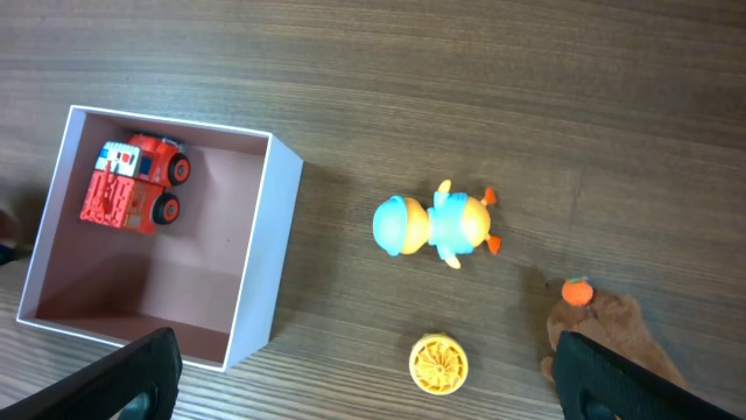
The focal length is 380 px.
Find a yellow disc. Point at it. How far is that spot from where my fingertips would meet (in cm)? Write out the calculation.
Where the fingertips would meet: at (368, 347), depth ≈ 9.5 cm
Yellow disc: at (438, 365), depth ≈ 33.3 cm
Forward = object depth - fingertip depth = 33.3 - 9.5 = 23.8 cm
Right of the fingertips ≈ 6.2 cm
Down from the fingertips ≈ 10.4 cm
Distance = sqrt(forward^2 + right^2 + down^2) = sqrt(23.8^2 + 6.2^2 + 10.4^2) = 26.7 cm
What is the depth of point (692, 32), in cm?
36.8
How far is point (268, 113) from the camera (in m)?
0.407
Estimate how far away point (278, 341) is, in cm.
37.7
